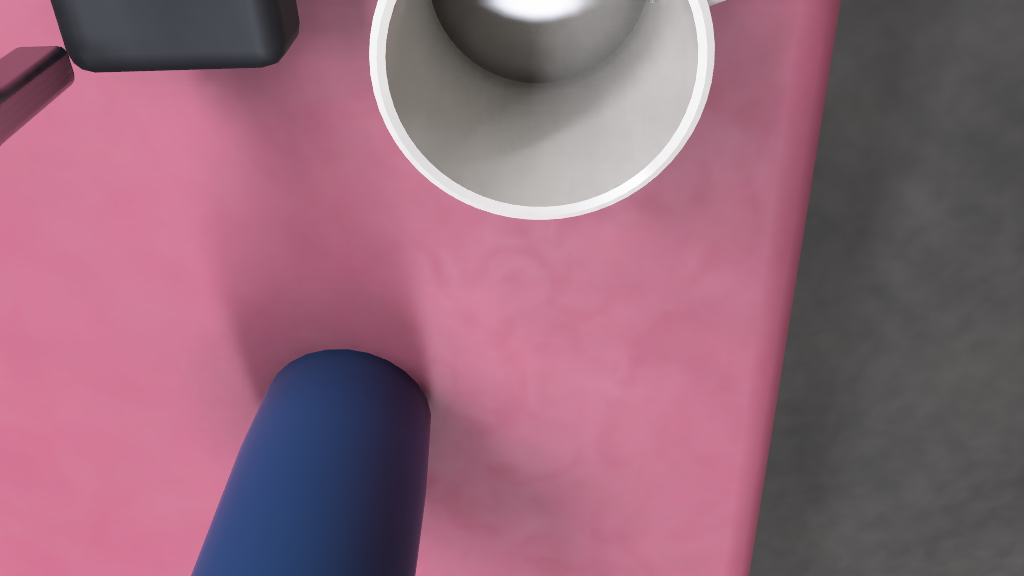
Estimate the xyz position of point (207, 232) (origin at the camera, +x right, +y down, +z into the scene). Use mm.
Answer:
(-122, -22, 365)

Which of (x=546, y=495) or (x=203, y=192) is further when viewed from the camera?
(x=546, y=495)

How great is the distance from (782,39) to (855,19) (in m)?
0.84

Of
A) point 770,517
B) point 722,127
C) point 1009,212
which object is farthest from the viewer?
point 770,517

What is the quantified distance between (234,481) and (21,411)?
0.14 metres

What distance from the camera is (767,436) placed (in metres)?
0.43

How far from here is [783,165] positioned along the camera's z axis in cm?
34.5

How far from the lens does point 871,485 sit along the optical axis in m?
1.48

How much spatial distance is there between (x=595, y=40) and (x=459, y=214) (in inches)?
3.45

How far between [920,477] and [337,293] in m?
1.35

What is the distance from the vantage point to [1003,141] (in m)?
1.15

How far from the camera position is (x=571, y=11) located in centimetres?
30.8

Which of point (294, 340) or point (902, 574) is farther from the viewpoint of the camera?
point (902, 574)

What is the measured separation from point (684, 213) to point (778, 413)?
3.690 ft

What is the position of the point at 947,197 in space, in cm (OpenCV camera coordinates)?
(57.3, -11.9, 119.6)

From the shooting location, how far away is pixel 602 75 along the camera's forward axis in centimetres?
30.9

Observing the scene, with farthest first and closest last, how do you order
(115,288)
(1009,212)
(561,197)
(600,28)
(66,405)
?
(1009,212)
(66,405)
(115,288)
(600,28)
(561,197)

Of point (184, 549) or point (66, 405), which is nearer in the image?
point (66, 405)

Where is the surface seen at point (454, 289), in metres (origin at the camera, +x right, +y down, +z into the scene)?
(-0.024, 0.001, 0.378)

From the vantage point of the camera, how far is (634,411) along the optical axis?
1.354 feet

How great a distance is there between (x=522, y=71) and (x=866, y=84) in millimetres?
919

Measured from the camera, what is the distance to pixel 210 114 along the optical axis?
33.8 cm

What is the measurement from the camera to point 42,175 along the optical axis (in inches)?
13.88
